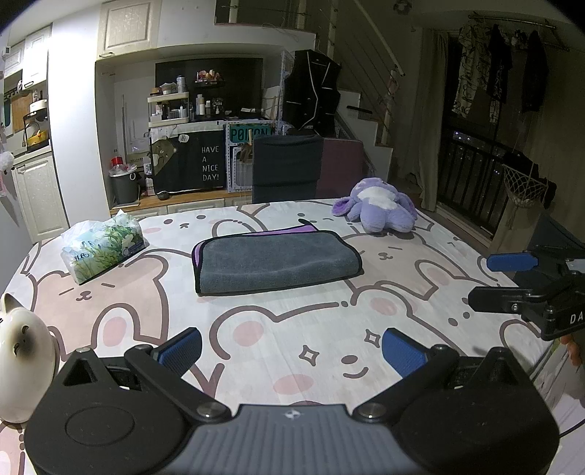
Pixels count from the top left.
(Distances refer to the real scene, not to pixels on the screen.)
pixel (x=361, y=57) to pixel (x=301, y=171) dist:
1.49 m
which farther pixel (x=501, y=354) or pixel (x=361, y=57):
Pixel (x=361, y=57)
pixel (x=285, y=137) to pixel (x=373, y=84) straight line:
1.44 m
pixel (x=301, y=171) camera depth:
1.38 m
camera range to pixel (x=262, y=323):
0.40 m
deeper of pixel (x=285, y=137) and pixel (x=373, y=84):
Pixel (x=373, y=84)
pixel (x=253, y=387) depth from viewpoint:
0.31 m
